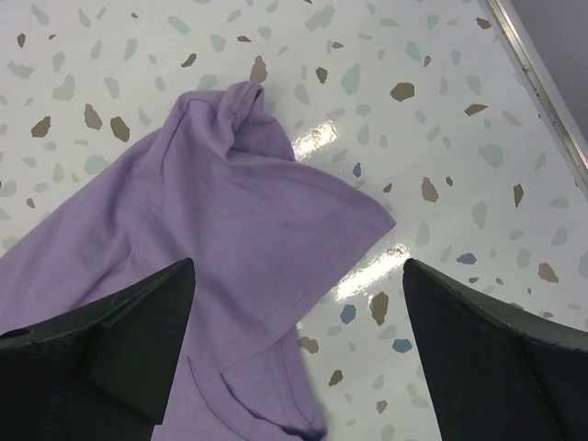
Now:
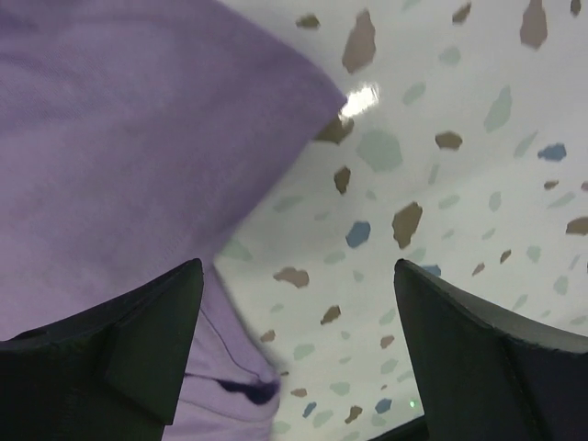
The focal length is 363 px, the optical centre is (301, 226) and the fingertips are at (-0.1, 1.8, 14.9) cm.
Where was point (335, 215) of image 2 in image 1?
[332, 300]
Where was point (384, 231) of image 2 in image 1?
[365, 312]
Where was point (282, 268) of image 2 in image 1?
[300, 338]
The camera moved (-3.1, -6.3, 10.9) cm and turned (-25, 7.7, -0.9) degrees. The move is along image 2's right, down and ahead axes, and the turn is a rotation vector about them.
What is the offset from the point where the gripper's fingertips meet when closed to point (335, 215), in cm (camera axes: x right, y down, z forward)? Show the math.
Same point in image 1: (332, 300)
Lens distortion: small
With the camera's turn undone = (332, 300) rotated by (25, -7.7, 0.9) degrees = (282, 139)
Shift in y = 139 − 215 = -76 px
Pixels from centre = 139 − 226 = -87 px
Depth = (focal length × move down − pixels from centre × move ahead) ÷ shift = (363 × (-6.3) − (-87) × 10.9) ÷ (-76) = (-2286.9 − (-948.3)) ÷ (-76) = -1338.6 ÷ (-76) = 17.6 cm
Right of the camera = (x − centre x) × depth ÷ focal length = (335 − 301) × 17.6 ÷ 363 = 1.6 cm
Down from the camera = (y − centre y) × depth ÷ focal length = (215 − 226) × 17.6 ÷ 363 = -0.5 cm
From the fingertips = (right, down, depth) − fingertips = (1.6, -0.5, 17.6) − (-0.1, 1.8, 14.9) = (1.7, -2.3, 2.7) cm
Between the fingers? no
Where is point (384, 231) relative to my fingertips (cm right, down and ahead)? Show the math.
Same point in image 1: (365, 312)
Lens distortion: small
With the camera's turn undone = (365, 312) rotated by (25, -7.7, 0.9) degrees = (314, 151)
Shift in y = 151 − 231 = -80 px
Pixels from centre = 151 − 226 = -75 px
Depth = (focal length × move down − pixels from centre × move ahead) ÷ shift = (363 × (-6.3) − (-75) × 10.9) ÷ (-80) = (-2286.9 − (-817.5)) ÷ (-80) = -1469.4 ÷ (-80) = 18.4 cm
Right of the camera = (x − centre x) × depth ÷ focal length = (384 − 301) × 18.4 ÷ 363 = 4.2 cm
Down from the camera = (y − centre y) × depth ÷ focal length = (231 − 226) × 18.4 ÷ 363 = 0.3 cm
From the fingertips = (right, down, depth) − fingertips = (4.2, 0.3, 18.4) − (-0.1, 1.8, 14.9) = (4.3, -1.5, 3.5) cm
Between the fingers? no
